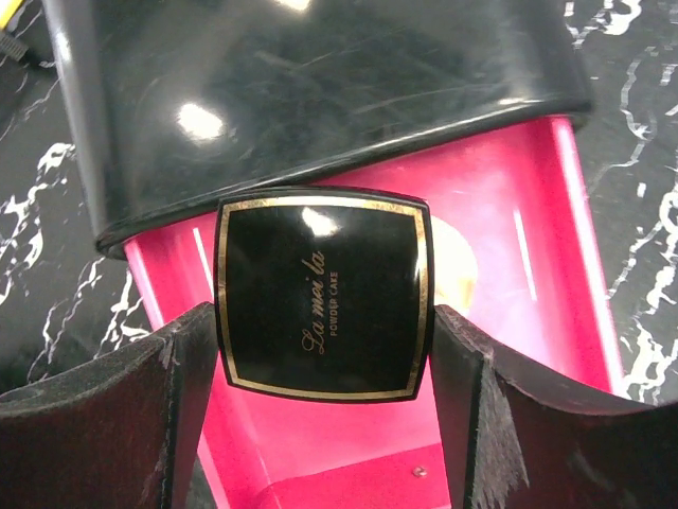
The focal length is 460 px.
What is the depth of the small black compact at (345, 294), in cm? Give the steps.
True size ≈ 6.4 cm
Opposite edges: (215, 291), (432, 297)
Size in pixels = √((432 − 215)² + (297 − 291)²) = 217 px
Depth = focal length × true size ÷ size in pixels = 460 × 6.4 ÷ 217 = 13.6 cm
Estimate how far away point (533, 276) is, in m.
0.199
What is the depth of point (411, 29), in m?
0.151
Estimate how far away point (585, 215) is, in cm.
16.7
